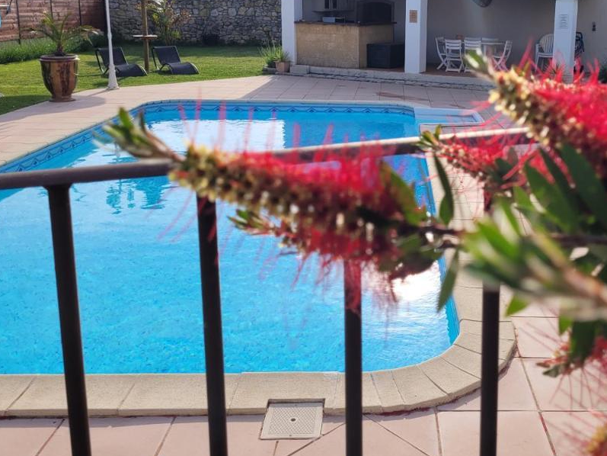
The actual distance between pixel (554, 282) and the red bottlebrush flower at (310, 201) is close to 13.2 cm.
The z-distance from the camera to the red bottlebrush flower at (310, 201) is 44.9 cm.
Pixel (279, 200) has a depth from the camera of 44.6 cm.
Pixel (554, 282) sits 38.1 cm from the camera.
Pixel (335, 198) appears at a camera distance of 45.2 cm.
Pixel (391, 203) appears at a camera distance of 46.3 cm.
